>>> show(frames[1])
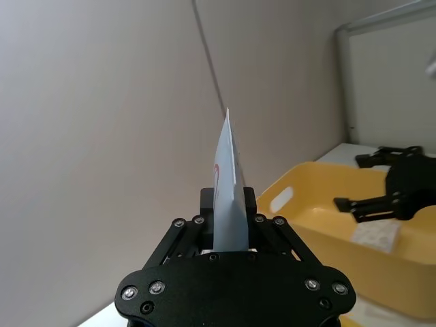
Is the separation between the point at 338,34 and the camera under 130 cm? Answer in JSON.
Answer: {"answer": true}
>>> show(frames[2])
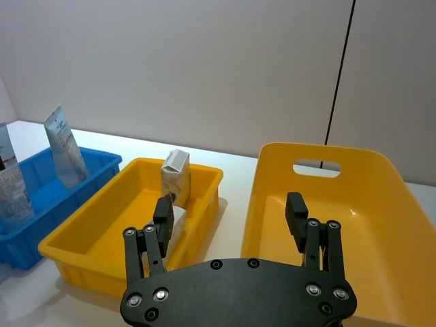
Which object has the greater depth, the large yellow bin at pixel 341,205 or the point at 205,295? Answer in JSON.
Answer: {"answer": "large yellow bin at pixel 341,205"}
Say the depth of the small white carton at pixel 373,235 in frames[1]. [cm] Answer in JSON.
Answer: {"answer_cm": 50.7}
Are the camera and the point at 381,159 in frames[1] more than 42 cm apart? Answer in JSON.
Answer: {"answer": false}
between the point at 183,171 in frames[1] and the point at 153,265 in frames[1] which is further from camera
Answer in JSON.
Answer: {"answer": "point at 183,171 in frames[1]"}
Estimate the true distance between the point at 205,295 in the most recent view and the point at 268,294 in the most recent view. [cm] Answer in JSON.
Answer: {"answer_cm": 2.5}
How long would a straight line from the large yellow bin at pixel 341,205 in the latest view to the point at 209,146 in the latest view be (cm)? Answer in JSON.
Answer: {"answer_cm": 34.6}
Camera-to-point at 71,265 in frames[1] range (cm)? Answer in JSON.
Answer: {"answer_cm": 46.6}
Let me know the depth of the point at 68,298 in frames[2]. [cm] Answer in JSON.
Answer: {"answer_cm": 35.0}
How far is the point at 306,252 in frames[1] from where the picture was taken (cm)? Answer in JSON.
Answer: {"answer_cm": 13.1}
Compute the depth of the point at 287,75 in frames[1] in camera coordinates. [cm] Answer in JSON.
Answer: {"answer_cm": 71.0}
